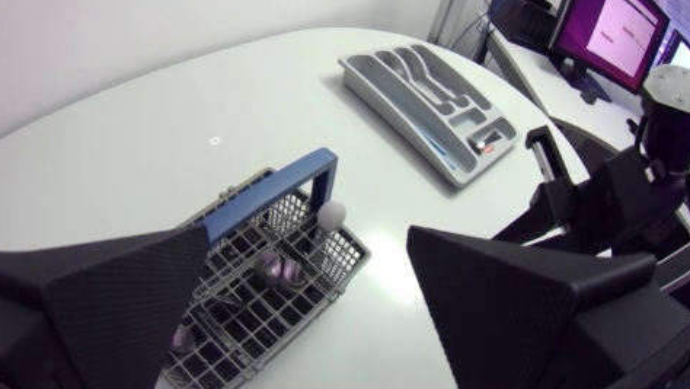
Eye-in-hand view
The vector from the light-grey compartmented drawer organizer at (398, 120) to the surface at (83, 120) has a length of 60.2 cm.
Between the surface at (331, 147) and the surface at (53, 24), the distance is 57.0 cm.
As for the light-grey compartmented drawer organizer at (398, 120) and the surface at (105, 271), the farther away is the light-grey compartmented drawer organizer at (398, 120).
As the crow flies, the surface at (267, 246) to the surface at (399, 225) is 25.3 cm.
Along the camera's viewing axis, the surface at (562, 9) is 85.7 cm out.
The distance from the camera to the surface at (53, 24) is 35.0 cm.
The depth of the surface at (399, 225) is 49.6 cm.
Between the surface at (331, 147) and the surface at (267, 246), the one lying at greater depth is the surface at (331, 147).
